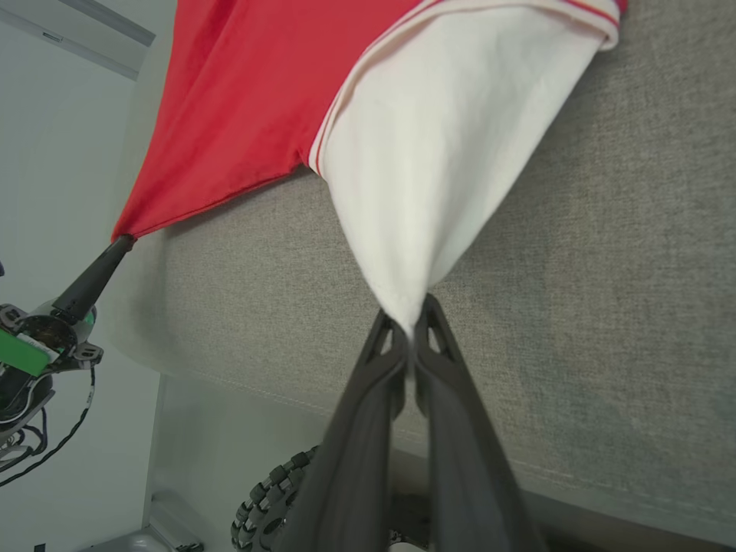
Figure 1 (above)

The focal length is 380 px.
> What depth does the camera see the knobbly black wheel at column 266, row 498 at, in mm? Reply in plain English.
Seen from the camera, the knobbly black wheel at column 266, row 498 lies at a depth of 471 mm.
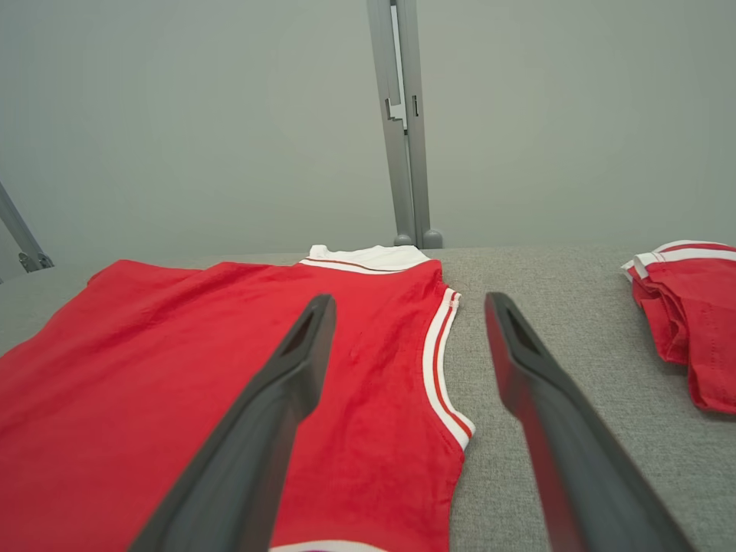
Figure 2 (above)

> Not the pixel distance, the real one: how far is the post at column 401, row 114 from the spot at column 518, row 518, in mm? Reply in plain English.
The post at column 401, row 114 and the spot at column 518, row 518 sit about 628 mm from each other.
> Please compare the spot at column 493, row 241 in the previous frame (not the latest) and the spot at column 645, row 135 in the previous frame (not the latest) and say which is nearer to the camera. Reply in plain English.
The nearer to the camera, of the spot at column 493, row 241 in the previous frame (not the latest) and the spot at column 645, row 135 in the previous frame (not the latest), is the spot at column 645, row 135 in the previous frame (not the latest).
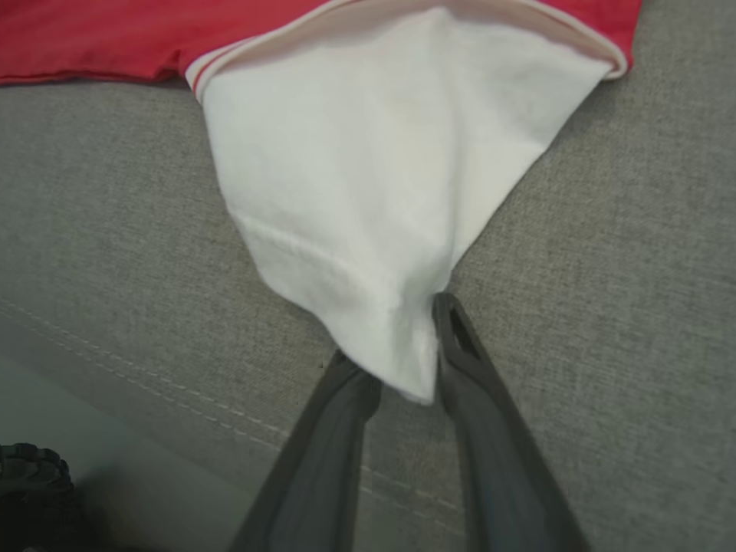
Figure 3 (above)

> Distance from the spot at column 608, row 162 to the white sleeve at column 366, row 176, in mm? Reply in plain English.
distance from the white sleeve at column 366, row 176 to the spot at column 608, row 162 is roughly 69 mm
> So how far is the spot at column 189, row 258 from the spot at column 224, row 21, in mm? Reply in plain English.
The 3D distance between the spot at column 189, row 258 and the spot at column 224, row 21 comes to 98 mm.
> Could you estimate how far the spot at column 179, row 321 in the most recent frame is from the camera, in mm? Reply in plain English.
The picture puts the spot at column 179, row 321 in the most recent frame at a depth of 141 mm.
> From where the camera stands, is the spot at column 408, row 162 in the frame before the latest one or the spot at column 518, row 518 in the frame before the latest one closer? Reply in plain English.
Looking at the spot at column 408, row 162 in the frame before the latest one and the spot at column 518, row 518 in the frame before the latest one, the camera sits closer to the spot at column 518, row 518 in the frame before the latest one.
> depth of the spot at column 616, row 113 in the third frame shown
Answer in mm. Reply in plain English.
The depth of the spot at column 616, row 113 in the third frame shown is 106 mm.
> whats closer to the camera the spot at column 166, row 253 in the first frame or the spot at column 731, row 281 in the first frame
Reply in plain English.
Between the spot at column 166, row 253 in the first frame and the spot at column 731, row 281 in the first frame, the one that comes first in depth is the spot at column 731, row 281 in the first frame.
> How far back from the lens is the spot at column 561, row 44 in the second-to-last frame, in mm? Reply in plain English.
In camera coordinates, the spot at column 561, row 44 in the second-to-last frame has a depth of 554 mm.
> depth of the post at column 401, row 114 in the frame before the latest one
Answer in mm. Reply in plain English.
The post at column 401, row 114 in the frame before the latest one sits 661 mm from the camera.
